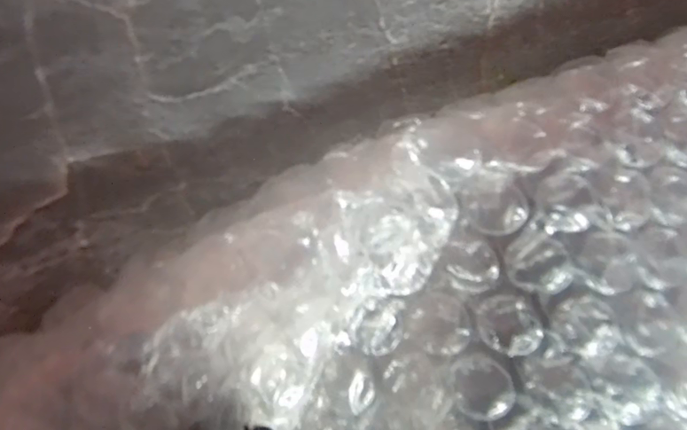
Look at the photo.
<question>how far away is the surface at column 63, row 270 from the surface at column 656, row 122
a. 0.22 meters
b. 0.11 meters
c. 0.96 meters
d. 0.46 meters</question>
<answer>b. 0.11 meters</answer>
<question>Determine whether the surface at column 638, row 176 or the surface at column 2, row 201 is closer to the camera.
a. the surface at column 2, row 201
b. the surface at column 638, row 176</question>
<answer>a. the surface at column 2, row 201</answer>
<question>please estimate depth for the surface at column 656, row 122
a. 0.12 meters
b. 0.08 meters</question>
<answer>a. 0.12 meters</answer>
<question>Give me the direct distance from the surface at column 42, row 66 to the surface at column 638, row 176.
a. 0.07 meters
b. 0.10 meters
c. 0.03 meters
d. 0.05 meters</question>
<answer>b. 0.10 meters</answer>
